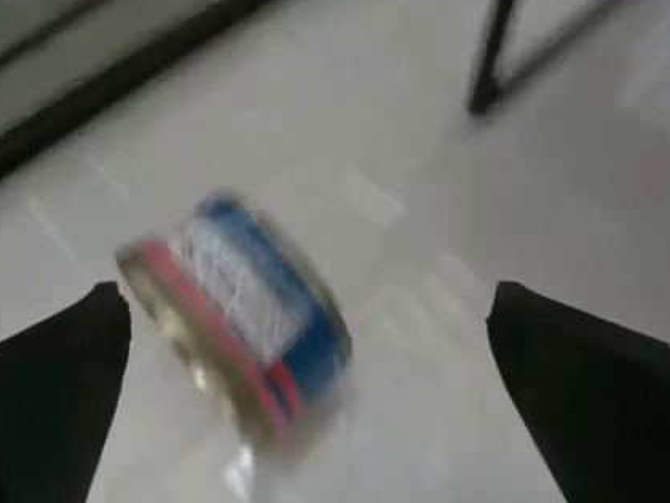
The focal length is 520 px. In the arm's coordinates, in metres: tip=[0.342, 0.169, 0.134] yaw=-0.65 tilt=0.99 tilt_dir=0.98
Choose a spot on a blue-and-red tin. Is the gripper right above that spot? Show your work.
Blue-and-red tin: pixel (238, 316)
Spot straight below the gripper: (310, 374)
Gap right in the picture ≈ -0.018 m
Gap up in the picture ≈ 0.011 m
Picture right, in the arm's axes = (cos(yaw), sin(yaw)) = (cos(-0.65), sin(-0.65)) = (0.796, -0.605)
Picture up, in the arm's axes = (-sin(yaw), cos(yaw)) = (0.605, 0.796)
Move = gap right × picture right + gap up × picture up = -0.018 × (0.796, -0.605) + 0.011 × (0.605, 0.796) = (-0.008, 0.020) m
Target = tip + move = (0.342, 0.169) + (-0.008, 0.020) = (0.334, 0.189) m
Distance to move = √((-0.008)² + 0.020²) = 0.022 m
Lined up (within 0.02 m)? 0.022 ≥ 0.02, so no
